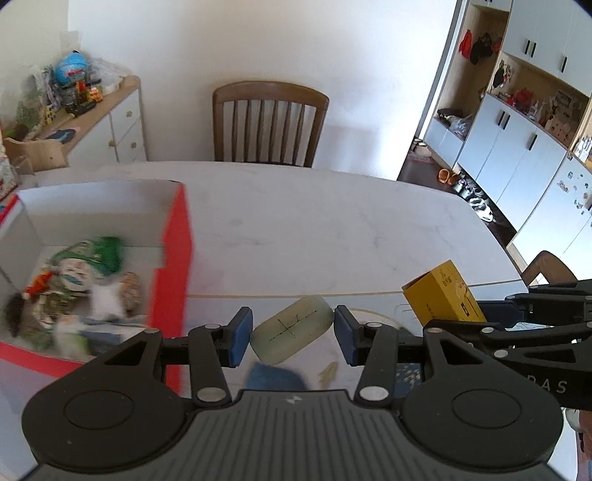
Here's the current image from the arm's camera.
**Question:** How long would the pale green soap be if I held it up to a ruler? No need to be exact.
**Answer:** Tip to tip, the pale green soap measures about 5 centimeters.

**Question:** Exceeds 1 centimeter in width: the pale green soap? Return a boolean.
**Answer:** true

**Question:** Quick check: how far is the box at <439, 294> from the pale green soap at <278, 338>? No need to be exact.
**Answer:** The real-world distance between the box at <439, 294> and the pale green soap at <278, 338> is approximately 10 centimeters.

